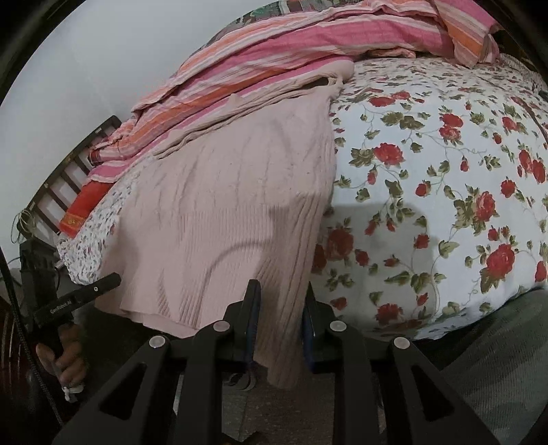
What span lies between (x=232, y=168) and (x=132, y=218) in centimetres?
19.3

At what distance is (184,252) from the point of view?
7.11 inches

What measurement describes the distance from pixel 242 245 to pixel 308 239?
2.33 inches

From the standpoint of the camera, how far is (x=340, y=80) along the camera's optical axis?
0.676 ft

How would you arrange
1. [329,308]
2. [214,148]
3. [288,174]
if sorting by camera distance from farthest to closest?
[214,148], [288,174], [329,308]

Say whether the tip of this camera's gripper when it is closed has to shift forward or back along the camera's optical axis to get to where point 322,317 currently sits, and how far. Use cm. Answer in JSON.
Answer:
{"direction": "back", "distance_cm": 4.5}

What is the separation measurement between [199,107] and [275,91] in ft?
1.484

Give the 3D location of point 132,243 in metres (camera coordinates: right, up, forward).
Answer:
(-0.195, -0.014, 0.234)

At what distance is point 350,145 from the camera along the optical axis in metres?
0.140

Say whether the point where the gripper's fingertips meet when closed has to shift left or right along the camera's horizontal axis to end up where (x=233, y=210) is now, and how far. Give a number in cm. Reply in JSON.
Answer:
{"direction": "left", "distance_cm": 3.7}

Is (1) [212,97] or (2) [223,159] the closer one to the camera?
(2) [223,159]

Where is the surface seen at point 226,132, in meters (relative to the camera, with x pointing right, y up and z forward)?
(-0.066, 0.128, 0.243)

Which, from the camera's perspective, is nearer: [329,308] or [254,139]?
[329,308]

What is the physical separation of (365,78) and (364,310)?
1.014 ft

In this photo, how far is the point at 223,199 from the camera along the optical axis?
177 millimetres

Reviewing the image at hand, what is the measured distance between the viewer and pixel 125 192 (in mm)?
390

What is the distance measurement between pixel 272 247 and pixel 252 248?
1.9 cm

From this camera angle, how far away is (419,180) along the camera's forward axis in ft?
0.365

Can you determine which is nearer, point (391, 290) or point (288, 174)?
point (391, 290)

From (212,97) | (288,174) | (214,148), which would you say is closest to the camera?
(288,174)

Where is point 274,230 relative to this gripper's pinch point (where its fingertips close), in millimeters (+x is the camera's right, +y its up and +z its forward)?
(-4, 39, 9)

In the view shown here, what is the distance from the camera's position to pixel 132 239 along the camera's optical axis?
0.237 metres

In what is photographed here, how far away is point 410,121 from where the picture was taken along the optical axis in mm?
122

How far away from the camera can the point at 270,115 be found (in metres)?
0.217

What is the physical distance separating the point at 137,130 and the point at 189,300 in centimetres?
85.9

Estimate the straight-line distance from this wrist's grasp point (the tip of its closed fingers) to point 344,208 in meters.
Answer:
0.067

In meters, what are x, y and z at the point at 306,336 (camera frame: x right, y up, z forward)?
(0.011, -0.041, 0.077)
